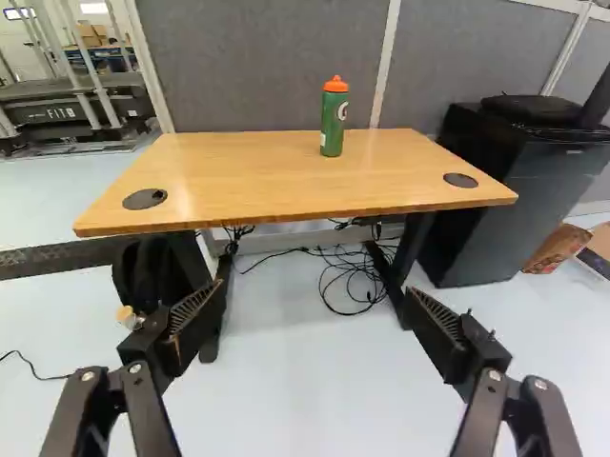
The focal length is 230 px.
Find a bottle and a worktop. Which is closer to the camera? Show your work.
Bottle: at (335, 124), depth ≈ 66.9 cm
Worktop: at (276, 182), depth ≈ 59.1 cm
Comparison: 59.1 < 66.9
Answer: worktop
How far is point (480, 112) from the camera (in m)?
0.864
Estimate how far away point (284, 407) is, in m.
0.767
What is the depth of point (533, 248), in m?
1.039
